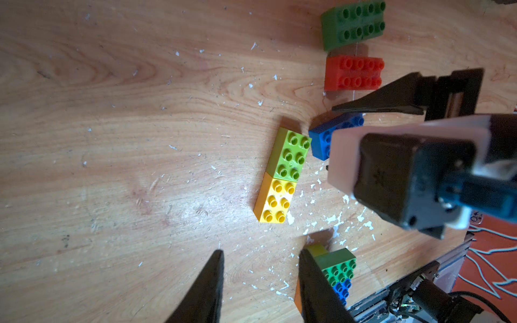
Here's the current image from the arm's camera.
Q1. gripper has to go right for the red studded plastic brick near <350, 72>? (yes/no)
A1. yes

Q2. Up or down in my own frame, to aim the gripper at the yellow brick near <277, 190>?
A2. For pointing at the yellow brick near <277, 190>, the required vertical shift in the gripper's frame is down.

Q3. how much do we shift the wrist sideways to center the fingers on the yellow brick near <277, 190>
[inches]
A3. It comes to 0.7 in to the right.

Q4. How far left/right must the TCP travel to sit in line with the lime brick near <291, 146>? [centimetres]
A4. Something like 3.1 cm to the right.

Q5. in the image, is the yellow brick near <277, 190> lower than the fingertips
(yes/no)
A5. No.

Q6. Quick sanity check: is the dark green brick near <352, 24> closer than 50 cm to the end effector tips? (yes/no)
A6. yes

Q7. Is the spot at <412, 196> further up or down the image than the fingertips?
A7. In the image, the spot at <412, 196> appears further up.

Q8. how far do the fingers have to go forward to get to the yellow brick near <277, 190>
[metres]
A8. About 0.092 m along the axis.

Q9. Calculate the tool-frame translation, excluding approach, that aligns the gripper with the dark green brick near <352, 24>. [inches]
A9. The alignment correction needed for the dark green brick near <352, 24> in gripper coordinates is 3.5 in to the right and 4.6 in up.

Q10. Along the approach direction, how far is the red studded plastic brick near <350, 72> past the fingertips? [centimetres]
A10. I'd say 14.4 cm.

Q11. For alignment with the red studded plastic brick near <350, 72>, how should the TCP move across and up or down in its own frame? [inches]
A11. Shift 3.7 in to the right and 3.0 in up.

